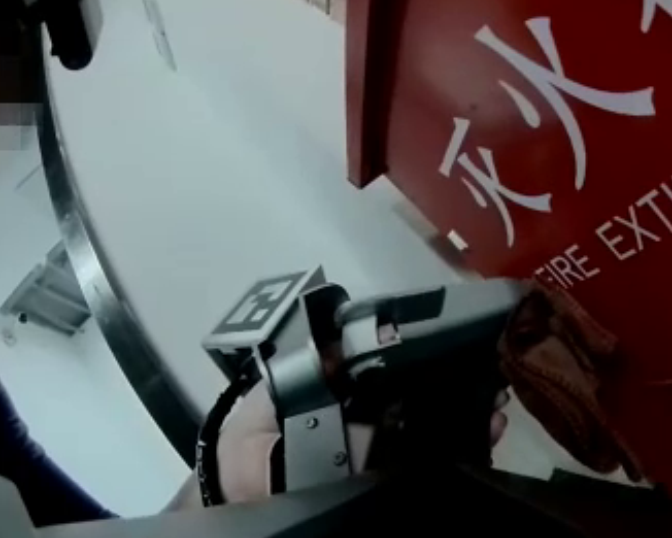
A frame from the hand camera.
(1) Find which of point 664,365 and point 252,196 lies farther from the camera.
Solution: Point 252,196.
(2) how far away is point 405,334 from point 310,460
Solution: About 6.9 cm.
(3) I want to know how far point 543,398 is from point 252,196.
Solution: About 53.9 cm.
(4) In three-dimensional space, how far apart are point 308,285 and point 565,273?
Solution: About 14.2 cm.
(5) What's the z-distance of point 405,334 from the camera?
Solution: About 13.9 cm.
